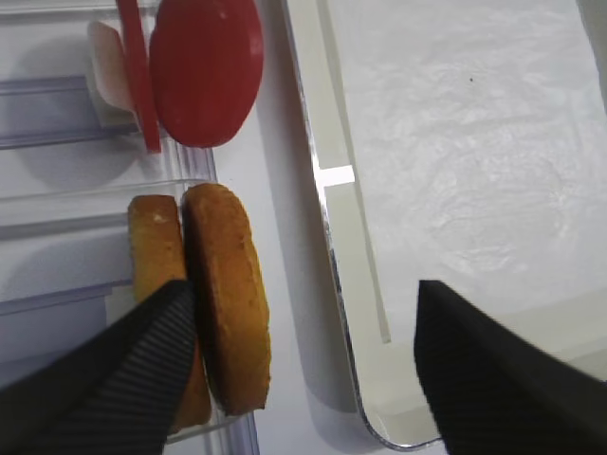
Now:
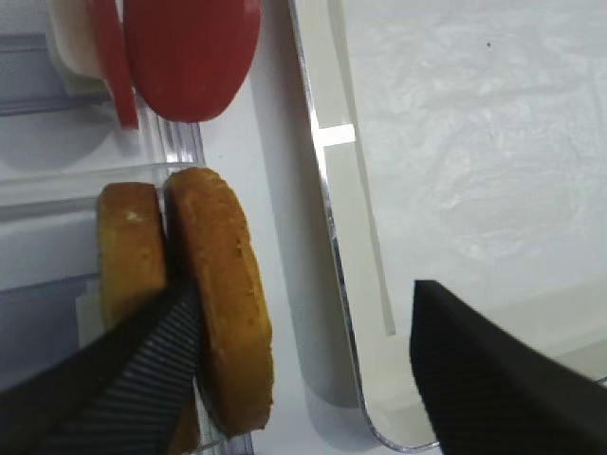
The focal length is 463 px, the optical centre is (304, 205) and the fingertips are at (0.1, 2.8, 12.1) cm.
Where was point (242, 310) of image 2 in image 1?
[244, 292]
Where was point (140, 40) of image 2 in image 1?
[164, 79]
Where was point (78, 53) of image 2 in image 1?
[112, 89]
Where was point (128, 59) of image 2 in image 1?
[153, 94]
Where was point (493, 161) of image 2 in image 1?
[479, 183]
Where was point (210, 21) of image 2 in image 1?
[222, 62]
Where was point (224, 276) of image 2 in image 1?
[229, 264]
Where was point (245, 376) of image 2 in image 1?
[246, 351]
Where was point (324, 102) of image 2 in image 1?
[322, 132]
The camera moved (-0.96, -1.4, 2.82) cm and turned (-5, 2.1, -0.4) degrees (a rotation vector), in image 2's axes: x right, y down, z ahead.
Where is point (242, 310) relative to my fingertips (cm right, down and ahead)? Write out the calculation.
Match in image 1: (244, 292)
Lens distortion: small
Corrected for the turn = (244, 292) rotated by (5, -2.1, 0.4) degrees = (227, 251)
Parallax in y = 251 - 310 = -59 px
Pixels from centre = 251 - 205 = 46 px
Depth = (focal length · move down - pixels from centre · move ahead) / parallax = (463 · (-1.4) - 46 · 2.82) / (-59) = (-648.2 - 129.72) / (-59) = -777.92 / (-59) = 13.2 cm
Right of the camera = (x - centre x) · depth / focal length = (242 - 304) · 13.2 / 463 = -1.8 cm
Down from the camera = (y - centre y) · depth / focal length = (310 - 205) · 13.2 / 463 = 3.0 cm
Offset = (right, down, depth) - fingertips = (-1.8, 3.0, 13.2) - (0.1, 2.8, 12.1) = (-1.9, 0.2, 1.1) cm
Would closing now pinch that exact spot? maybe
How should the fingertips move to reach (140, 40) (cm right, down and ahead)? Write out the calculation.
Match in image 1: (164, 79)
Lens distortion: small, but the shift is too small to rely on once the turn is undone
Depth by eye ≈ 17.4 cm
Right of the camera = (x - centre x) · depth / focal length = (140 - 304) · 17.4 / 463 = -6.2 cm
Down from the camera = (y - centre y) · depth / focal length = (40 - 205) · 17.4 / 463 = -6.2 cm
Offset = (right, down, depth) - fingertips = (-6.2, -6.2, 17.4) - (0.1, 2.8, 12.1) = (-6.3, -9.0, 5.3) cm
Would closing now pinch that exact spot? no
